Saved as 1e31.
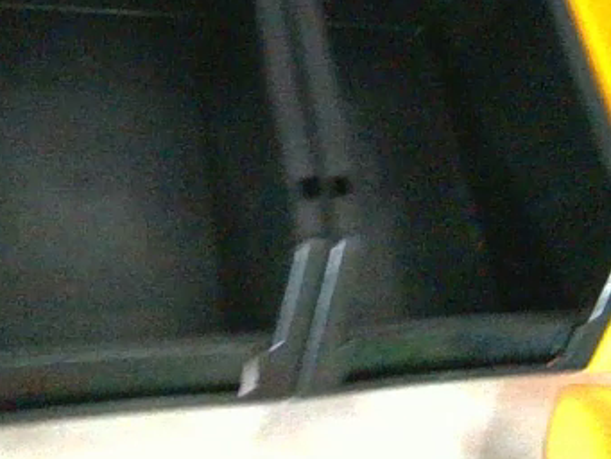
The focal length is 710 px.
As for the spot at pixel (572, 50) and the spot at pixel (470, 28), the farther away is the spot at pixel (470, 28).
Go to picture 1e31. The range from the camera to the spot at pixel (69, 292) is 24.9cm.
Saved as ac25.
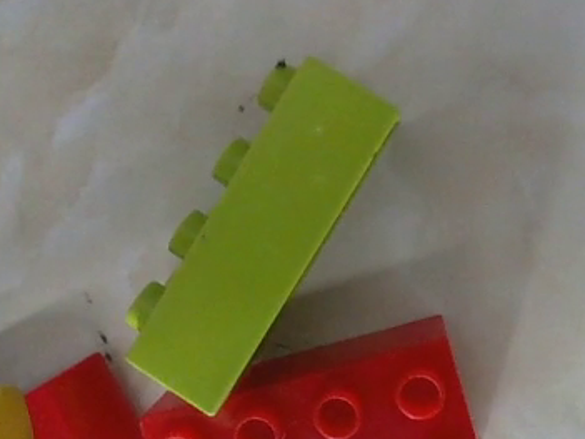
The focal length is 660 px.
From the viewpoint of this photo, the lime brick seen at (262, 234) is 11.6cm away.
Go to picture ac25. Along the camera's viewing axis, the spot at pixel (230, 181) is 11.6cm out.
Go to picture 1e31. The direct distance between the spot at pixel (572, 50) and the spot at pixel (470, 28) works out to 6.0cm.
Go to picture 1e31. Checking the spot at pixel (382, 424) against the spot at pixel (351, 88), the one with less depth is the spot at pixel (382, 424).
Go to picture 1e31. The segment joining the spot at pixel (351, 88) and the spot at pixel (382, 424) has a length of 14.5cm.
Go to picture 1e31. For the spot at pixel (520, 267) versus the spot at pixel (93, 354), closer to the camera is the spot at pixel (93, 354).
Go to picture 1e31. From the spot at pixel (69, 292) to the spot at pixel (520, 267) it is 17.8cm.
